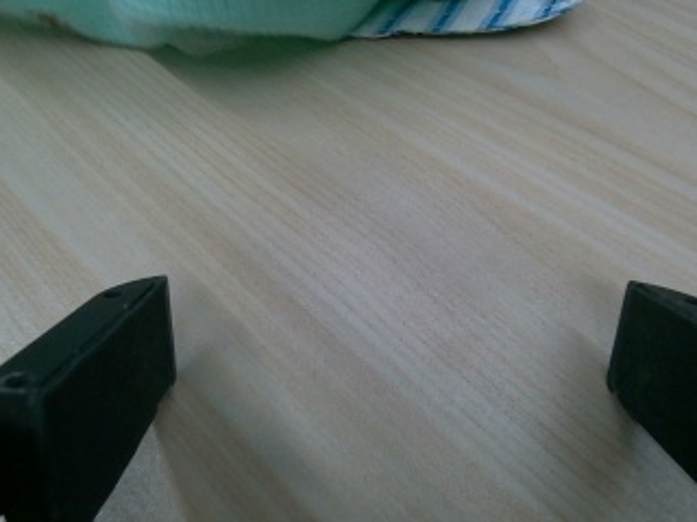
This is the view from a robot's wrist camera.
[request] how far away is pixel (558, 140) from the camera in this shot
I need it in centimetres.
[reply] 12.9
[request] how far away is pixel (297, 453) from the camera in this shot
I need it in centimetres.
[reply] 9.2
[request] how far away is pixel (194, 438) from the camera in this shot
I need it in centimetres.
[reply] 9.3
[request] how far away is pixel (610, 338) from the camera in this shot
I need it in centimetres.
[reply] 10.4
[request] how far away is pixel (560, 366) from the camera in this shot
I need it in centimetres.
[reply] 10.1
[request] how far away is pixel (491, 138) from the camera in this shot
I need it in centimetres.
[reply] 12.9
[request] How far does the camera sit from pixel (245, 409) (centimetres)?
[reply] 9.6
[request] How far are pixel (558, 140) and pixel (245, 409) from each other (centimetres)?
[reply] 10.6
